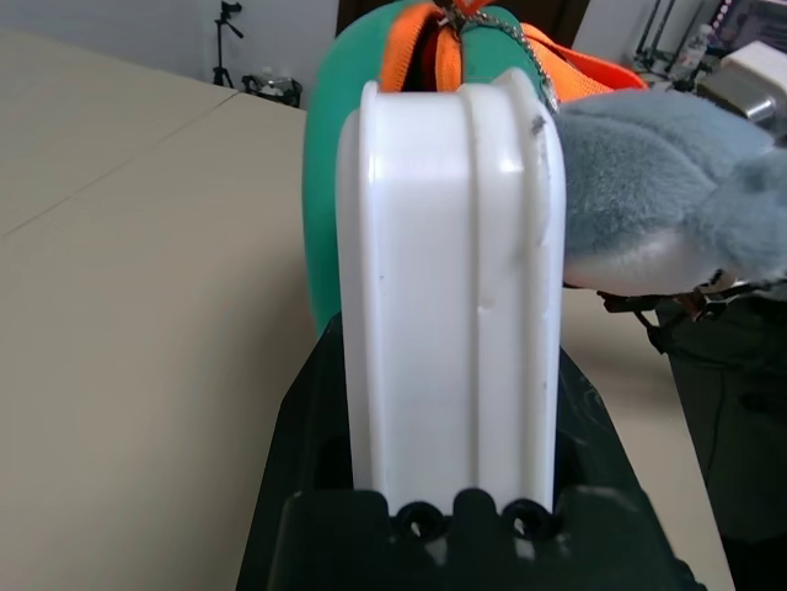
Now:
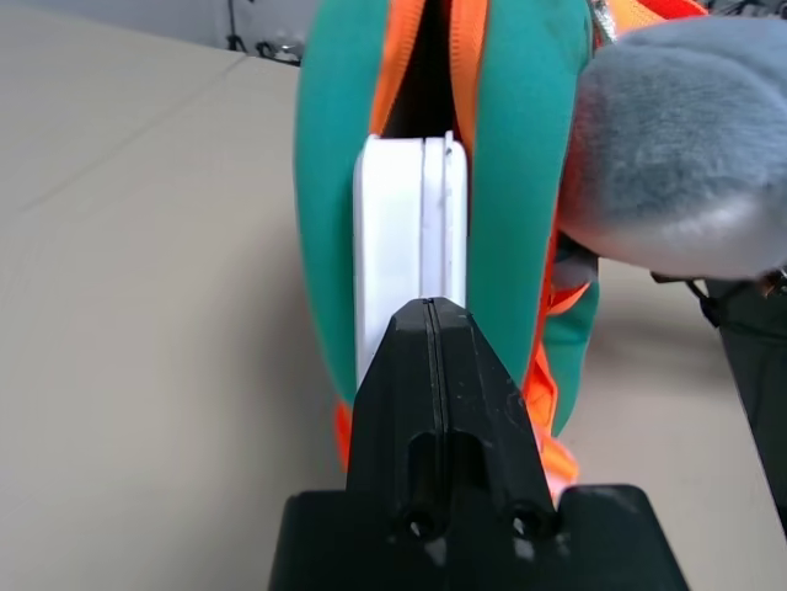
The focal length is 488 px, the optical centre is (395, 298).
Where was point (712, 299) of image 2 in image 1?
[657, 328]
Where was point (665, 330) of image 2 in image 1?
[620, 358]
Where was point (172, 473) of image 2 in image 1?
[163, 473]
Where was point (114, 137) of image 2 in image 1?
[111, 160]
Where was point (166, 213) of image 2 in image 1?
[160, 233]
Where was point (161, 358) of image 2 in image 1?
[154, 367]
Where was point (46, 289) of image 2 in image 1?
[43, 299]
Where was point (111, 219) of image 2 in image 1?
[107, 236]
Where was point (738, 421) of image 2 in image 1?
[682, 441]
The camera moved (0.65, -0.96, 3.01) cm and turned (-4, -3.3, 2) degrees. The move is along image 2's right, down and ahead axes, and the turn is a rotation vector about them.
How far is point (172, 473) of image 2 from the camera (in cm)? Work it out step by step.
Same point in image 1: (163, 473)
Lens distortion: small
Without the rotation = (163, 473) rotated by (4, 3.3, -2) degrees = (207, 439)
Disparity in x = 207 − 172 = 35 px
Pixels from centre = 207 − 395 = -188 px
Depth = (focal length × move right − pixels from centre × move ahead) / disparity = (488 × 0.65 − (-188) × 3.01) / 35 = (317.2 − (-565.88)) / 35 = 883.08 / 35 = 25.2 cm
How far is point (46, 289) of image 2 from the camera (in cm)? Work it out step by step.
Same point in image 1: (43, 299)
Lens distortion: small
Without the rotation = (43, 299) rotated by (4, 3.3, -2) degrees = (83, 277)
Disparity in x = 83 − 46 = 37 px
Pixels from centre = 83 − 395 = -312 px
Depth = (focal length × move right − pixels from centre × move ahead) / disparity = (488 × 0.65 − (-312) × 3.01) / 37 = (317.2 − (-939.12)) / 37 = 1256.32 / 37 = 34.0 cm
